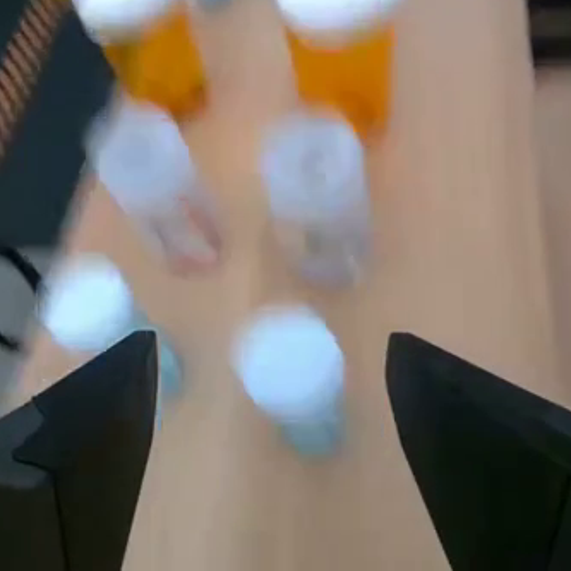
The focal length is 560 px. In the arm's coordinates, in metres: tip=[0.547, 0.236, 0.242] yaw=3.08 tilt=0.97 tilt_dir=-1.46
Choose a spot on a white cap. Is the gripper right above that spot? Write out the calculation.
White cap: at (290, 364)
Spot straight below the gripper: (293, 416)
Gap right in the image ≈ 0.000 m
Gap up in the image ≈ 0.012 m
Image right, in the arm's axes = (cos(yaw), sin(yaw)) = (cos(3.08), sin(3.08)) = (-0.998, 0.062)
Image up, in the arm's axes = (-sin(yaw), cos(yaw)) = (-0.062, -0.998)
Move = gap right × image right + gap up × image up = 0.000 × (-0.998, 0.062) + 0.012 × (-0.062, -0.998) = (-0.001, -0.012) m
Goal = tip + move = (0.547, 0.236) + (-0.001, -0.012) = (0.546, 0.224) m
Distance to move = √((-0.001)² + (-0.012)²) = 0.012 m
Lined up (within 0.02 m)? 0.012 < 0.02, so yes
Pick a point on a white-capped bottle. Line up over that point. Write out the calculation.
White-capped bottle: at (312, 153)
Spot straight below the gripper: (293, 416)
Gap right in the image ≈ 0.013 m
Gap up in the image ≈ 0.077 m
Image right, in the arm's axes = (cos(yaw), sin(yaw)) = (cos(3.08), sin(3.08)) = (-0.998, 0.062)
Image up, in the arm's axes = (-sin(yaw), cos(yaw)) = (-0.062, -0.998)
Move = gap right × image right + gap up × image up = 0.013 × (-0.998, 0.062) + 0.077 × (-0.062, -0.998) = (-0.018, -0.076) m
Goal = tip + move = (0.547, 0.236) + (-0.018, -0.076) = (0.529, 0.160) m
Distance to move = √((-0.018)² + (-0.076)²) = 0.078 m
Already lined up (within 0.02 m)? 0.078 ≥ 0.02, so no
